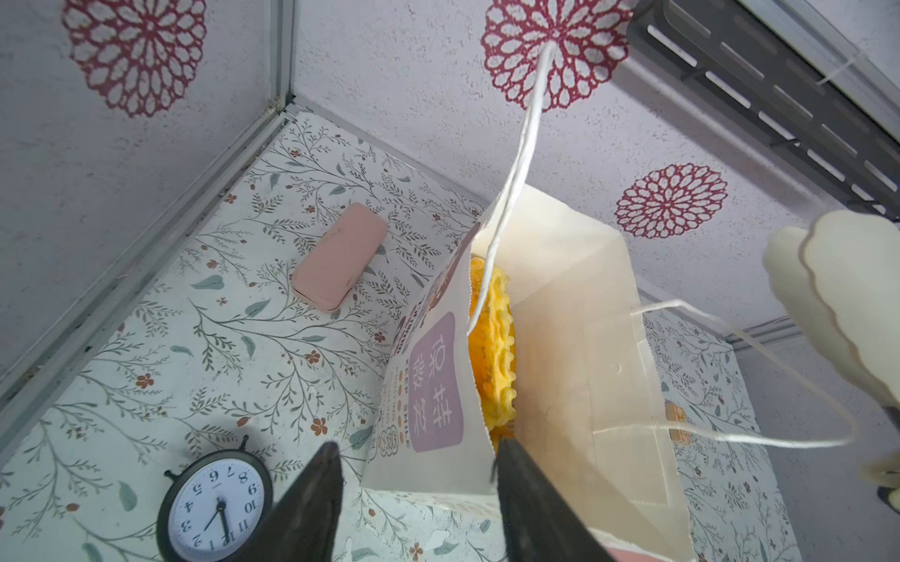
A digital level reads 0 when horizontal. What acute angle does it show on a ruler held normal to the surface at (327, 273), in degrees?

87 deg.

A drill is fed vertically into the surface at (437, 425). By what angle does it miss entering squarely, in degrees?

87 deg.

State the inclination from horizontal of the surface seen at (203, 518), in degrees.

6 deg.

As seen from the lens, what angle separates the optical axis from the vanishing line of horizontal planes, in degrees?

50 deg.

